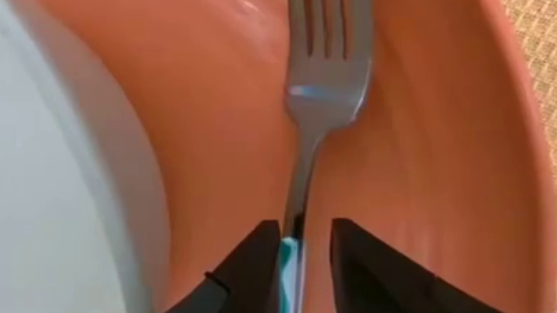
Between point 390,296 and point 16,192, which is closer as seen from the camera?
point 390,296

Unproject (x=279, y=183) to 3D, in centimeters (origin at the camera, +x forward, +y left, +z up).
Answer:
(11.8, 0.0, -0.7)

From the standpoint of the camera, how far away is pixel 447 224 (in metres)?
0.113

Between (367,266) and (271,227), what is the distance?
0.026 m

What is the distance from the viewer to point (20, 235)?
12.8 cm

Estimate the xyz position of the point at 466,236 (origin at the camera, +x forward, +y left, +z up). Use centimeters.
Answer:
(11.1, -4.6, -2.0)

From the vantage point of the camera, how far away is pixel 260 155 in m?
0.118

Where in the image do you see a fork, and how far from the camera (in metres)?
(321, 32), 0.108 metres

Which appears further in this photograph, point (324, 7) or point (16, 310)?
point (16, 310)

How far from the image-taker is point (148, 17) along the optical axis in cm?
11.5

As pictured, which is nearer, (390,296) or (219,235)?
(390,296)

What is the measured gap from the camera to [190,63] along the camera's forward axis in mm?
116

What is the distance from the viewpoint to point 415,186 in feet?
0.375

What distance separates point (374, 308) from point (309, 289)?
4.7cm

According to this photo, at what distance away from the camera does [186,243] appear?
127mm

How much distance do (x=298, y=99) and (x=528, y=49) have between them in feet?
0.175

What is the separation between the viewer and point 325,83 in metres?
0.109

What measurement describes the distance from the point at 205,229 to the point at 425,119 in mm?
65
